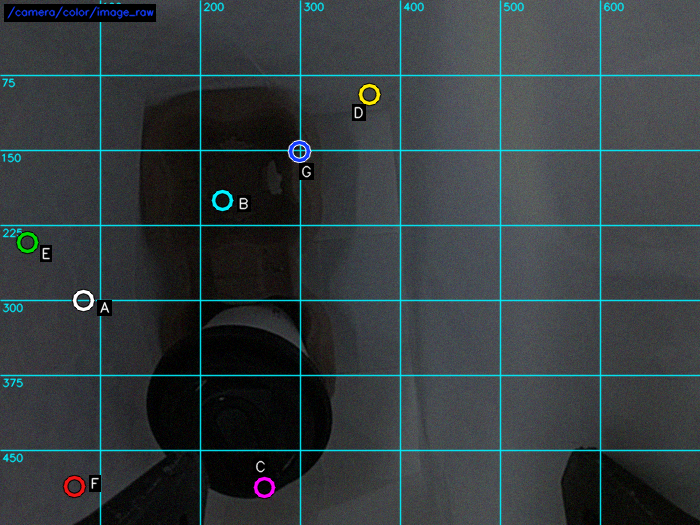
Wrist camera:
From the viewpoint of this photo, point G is twenty-four centimetres away.
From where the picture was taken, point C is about nineteen centimetres away.
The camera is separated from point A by seventeen centimetres.
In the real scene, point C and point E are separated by fifteen centimetres, point to point.
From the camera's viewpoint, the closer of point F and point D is point F.
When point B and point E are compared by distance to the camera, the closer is point E.
